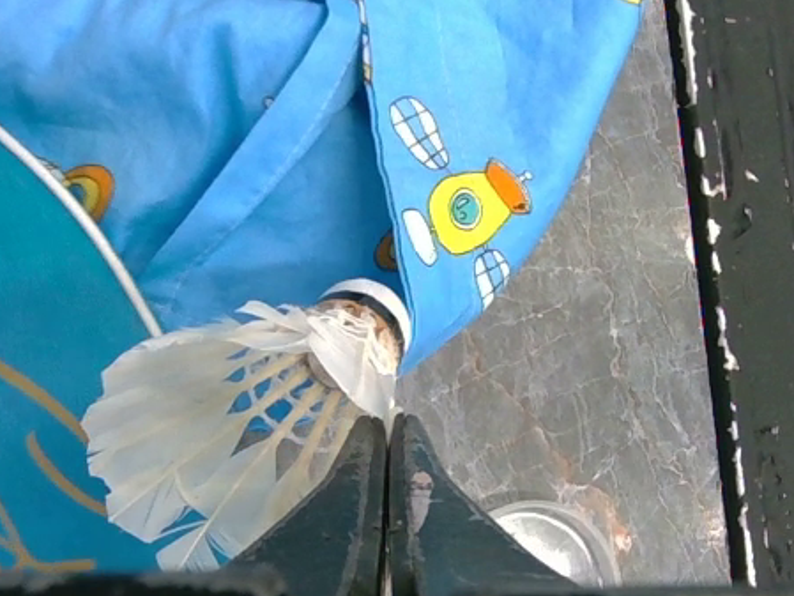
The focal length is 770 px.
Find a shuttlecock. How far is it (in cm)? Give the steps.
Position in the image: (229, 407)
Opposite edges: (110, 519), (372, 281)
Size in the image = √((372 − 110)² + (519 − 281)²) = 354 px
True size ≈ 7.8 cm
Distance = focal length × true size / size in the image = 770 × 7.8 / 354 = 17.0 cm
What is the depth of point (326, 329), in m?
0.15
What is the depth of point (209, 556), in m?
0.16
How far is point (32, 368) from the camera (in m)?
0.20
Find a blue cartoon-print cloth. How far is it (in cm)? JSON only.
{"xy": [312, 122], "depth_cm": 21.0}
